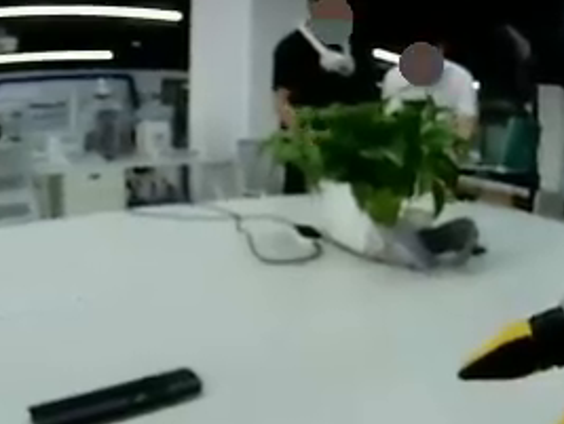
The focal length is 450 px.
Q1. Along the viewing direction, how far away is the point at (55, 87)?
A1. About 4.10 meters.

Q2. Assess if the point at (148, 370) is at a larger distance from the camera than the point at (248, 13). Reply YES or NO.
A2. NO.

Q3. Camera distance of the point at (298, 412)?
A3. About 0.34 meters.

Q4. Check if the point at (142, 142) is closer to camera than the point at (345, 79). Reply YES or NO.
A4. NO.

